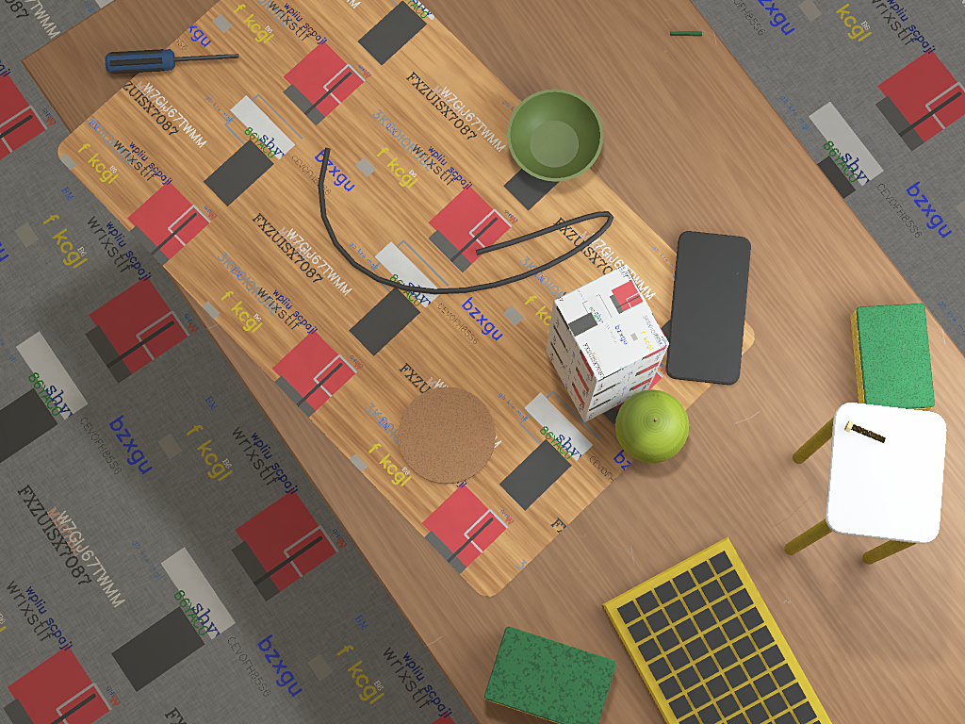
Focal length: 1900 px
The depth of the screwdriver at (151, 60) is 1.81 meters.
The range offset of pixel (145, 645) beyond the bowl at (555, 135) is 0.81 meters.
The scene depth at the sponge at (892, 356) is 1.74 meters.
